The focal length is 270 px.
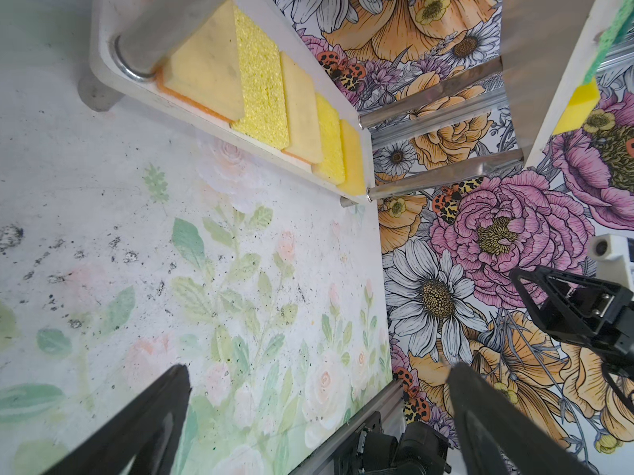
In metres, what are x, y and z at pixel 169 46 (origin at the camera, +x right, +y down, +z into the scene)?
(-0.094, -0.114, 0.169)

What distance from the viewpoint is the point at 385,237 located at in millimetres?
884

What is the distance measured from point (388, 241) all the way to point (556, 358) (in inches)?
19.15

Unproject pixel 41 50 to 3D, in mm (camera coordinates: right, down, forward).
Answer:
(-202, -129, 196)

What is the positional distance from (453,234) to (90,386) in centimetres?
81.4

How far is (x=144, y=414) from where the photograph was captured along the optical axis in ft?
0.23

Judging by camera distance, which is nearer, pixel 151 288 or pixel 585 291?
pixel 151 288

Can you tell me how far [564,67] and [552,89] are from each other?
0.04m

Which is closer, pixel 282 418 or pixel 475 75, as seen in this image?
pixel 282 418

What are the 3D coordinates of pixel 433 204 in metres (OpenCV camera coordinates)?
(0.362, -0.098, 0.819)

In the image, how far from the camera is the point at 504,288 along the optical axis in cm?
69.1

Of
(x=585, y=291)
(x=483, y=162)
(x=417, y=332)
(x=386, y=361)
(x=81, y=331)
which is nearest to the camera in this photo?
(x=81, y=331)

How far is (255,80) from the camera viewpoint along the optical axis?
0.27 m

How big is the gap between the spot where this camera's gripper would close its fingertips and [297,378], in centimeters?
32.6

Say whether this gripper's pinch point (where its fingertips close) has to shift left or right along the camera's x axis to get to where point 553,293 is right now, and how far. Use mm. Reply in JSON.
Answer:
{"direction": "right", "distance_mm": 277}

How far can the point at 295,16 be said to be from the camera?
538 millimetres

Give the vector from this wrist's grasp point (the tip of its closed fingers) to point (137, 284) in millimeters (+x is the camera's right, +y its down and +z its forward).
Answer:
(-154, -11, 135)

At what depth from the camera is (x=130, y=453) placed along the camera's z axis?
0.221ft

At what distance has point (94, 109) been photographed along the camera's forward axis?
218 mm

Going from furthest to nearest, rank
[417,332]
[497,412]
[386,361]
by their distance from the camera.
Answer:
[417,332] > [386,361] > [497,412]

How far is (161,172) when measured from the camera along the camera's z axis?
0.856 ft

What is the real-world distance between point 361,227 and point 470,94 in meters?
0.51

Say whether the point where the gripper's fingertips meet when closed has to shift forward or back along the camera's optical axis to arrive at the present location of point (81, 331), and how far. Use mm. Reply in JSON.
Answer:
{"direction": "forward", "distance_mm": 100}

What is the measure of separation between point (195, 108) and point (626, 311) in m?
0.48

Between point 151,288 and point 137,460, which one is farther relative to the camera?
point 151,288

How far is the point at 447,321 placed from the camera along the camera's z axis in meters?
0.75

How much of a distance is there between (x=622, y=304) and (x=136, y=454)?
0.44 metres
